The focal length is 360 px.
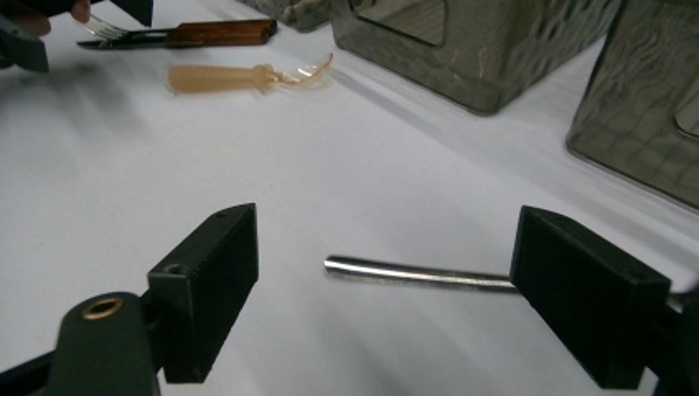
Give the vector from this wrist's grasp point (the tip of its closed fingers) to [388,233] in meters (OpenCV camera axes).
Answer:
(0.009, 0.009, 0.050)

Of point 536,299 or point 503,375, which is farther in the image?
point 503,375

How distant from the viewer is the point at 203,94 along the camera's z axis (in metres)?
0.27

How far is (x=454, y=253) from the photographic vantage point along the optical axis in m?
0.15

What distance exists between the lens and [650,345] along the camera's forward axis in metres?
0.06

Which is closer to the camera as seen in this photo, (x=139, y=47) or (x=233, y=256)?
(x=233, y=256)

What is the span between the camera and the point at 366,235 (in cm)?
16.3

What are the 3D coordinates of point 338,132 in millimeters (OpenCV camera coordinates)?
(-6, -39, 214)

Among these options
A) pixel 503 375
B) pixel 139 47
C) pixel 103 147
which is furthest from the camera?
pixel 139 47

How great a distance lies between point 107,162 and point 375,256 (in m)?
0.18

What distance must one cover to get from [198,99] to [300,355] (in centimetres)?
20.6

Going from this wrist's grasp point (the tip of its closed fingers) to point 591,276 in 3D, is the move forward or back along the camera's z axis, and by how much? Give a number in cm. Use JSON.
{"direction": "back", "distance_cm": 4.2}

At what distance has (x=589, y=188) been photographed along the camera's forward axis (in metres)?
0.16

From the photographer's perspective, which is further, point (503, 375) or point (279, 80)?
point (279, 80)

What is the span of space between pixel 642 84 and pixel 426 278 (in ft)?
0.38

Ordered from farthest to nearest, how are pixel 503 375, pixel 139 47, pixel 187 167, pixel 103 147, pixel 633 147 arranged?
pixel 139 47
pixel 103 147
pixel 187 167
pixel 633 147
pixel 503 375

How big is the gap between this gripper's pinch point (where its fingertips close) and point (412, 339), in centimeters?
5.0

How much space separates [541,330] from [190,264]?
4.71 inches

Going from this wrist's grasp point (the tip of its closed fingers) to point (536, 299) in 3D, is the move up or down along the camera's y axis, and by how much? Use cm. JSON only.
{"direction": "down", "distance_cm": 1.8}

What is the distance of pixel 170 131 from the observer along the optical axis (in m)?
0.24

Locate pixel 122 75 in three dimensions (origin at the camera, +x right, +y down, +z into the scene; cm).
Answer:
(-19.4, -10.5, 30.4)

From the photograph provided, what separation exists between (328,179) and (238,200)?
49mm

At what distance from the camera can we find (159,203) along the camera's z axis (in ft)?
0.64

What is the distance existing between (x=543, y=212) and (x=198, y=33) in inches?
13.02

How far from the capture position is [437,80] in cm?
21.8

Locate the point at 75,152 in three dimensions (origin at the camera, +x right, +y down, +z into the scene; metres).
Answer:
(-0.183, -0.030, 0.237)

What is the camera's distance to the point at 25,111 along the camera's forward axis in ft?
0.93
